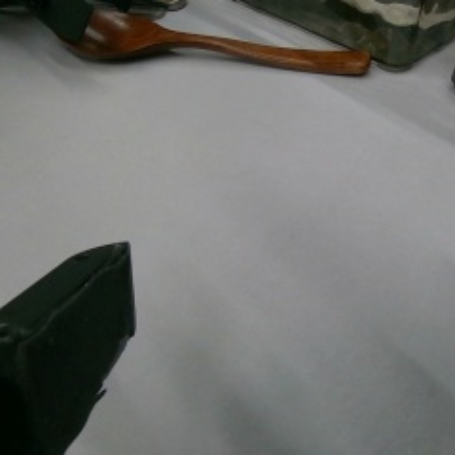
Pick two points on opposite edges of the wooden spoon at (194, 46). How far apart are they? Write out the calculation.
Real span ≈ 15.6 cm
Edges: (83, 32), (365, 68)
Span in the image = √((365 − 83)² + (68 − 32)²) = 284 px
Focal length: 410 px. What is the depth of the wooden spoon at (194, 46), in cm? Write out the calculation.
Distance from the camera = focal length × real span / span in the image = 410 × 15.6 / 284 = 22.5 cm
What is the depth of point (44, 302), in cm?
6.2
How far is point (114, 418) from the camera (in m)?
0.114
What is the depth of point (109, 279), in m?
0.075
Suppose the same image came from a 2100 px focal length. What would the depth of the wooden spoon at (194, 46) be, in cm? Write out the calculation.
Distance from the camera = focal length × real span / span in the image = 2100 × 15.6 / 284 = 115.4 cm
